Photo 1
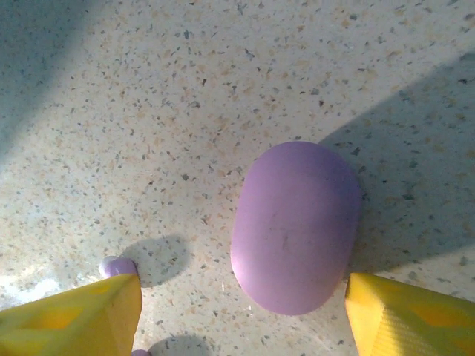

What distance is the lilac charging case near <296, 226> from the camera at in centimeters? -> I'd say 9.3 centimeters.
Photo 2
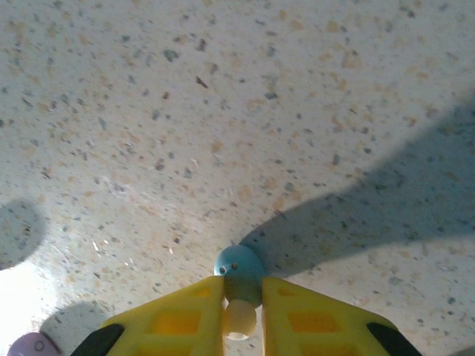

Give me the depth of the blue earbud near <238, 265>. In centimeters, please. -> The depth is 9.6 centimeters.
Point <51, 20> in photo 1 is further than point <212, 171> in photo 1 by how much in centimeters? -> Depth difference is 6.6 centimeters.
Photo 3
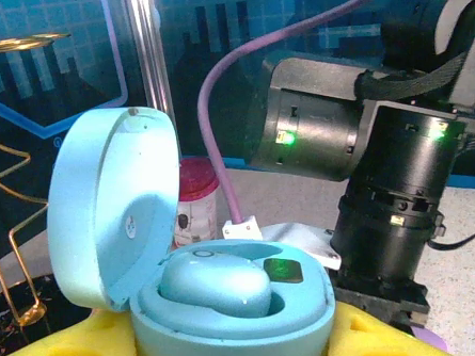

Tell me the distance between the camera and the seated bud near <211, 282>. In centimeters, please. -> The seated bud near <211, 282> sits about 7.8 centimeters away.
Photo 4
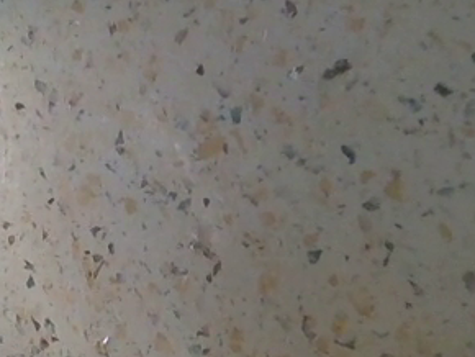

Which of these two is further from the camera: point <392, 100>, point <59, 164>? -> Looks like point <59, 164>.
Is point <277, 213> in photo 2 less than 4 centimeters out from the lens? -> No.
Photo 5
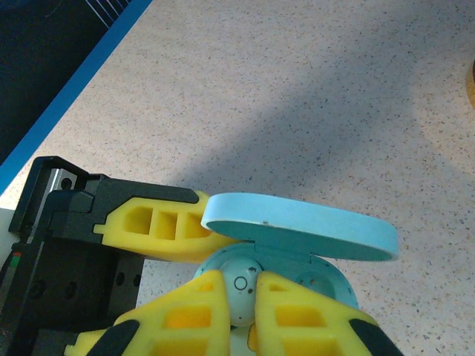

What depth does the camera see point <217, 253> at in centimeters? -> Depth: 10.0 centimeters.
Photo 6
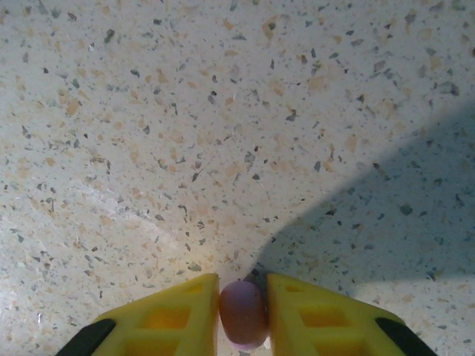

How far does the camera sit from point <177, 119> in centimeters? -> It's 8.9 centimeters away.
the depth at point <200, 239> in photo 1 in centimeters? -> It's 14.2 centimeters away.
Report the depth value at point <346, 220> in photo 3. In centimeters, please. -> About 26.4 centimeters from the camera.
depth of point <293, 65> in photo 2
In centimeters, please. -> Maybe 8.2 centimeters.
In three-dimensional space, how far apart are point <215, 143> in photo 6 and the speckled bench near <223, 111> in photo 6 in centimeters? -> Looks like 1.0 centimeters.
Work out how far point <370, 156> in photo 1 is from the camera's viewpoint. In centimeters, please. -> I'd say 10.9 centimeters.
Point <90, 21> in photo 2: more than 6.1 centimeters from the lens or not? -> Yes.
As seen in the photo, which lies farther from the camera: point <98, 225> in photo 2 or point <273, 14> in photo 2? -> Point <98, 225> in photo 2 is farther.
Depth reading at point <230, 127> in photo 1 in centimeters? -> About 13.6 centimeters from the camera.
